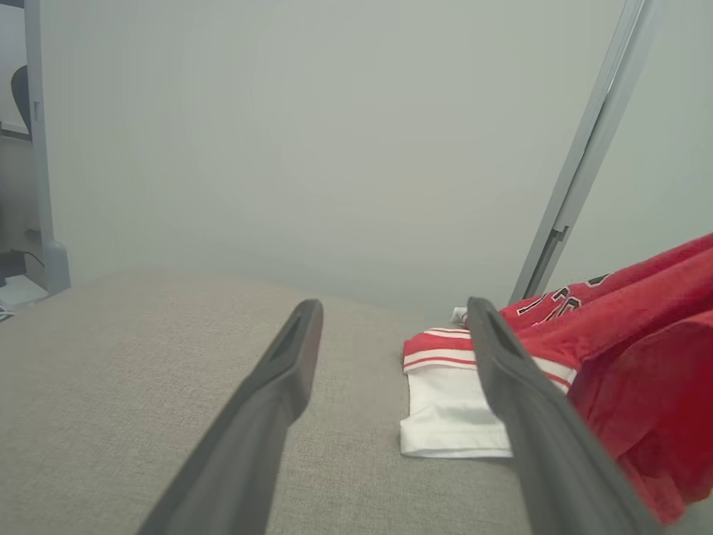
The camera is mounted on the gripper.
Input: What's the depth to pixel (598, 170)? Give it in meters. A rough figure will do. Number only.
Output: 0.67
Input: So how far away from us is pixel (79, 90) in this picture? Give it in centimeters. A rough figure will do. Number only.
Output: 67
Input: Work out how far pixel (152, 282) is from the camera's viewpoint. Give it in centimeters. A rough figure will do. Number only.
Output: 47
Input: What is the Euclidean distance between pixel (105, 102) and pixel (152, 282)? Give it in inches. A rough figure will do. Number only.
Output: 16
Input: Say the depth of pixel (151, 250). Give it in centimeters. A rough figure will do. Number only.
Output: 78
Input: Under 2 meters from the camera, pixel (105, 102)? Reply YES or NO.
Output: YES
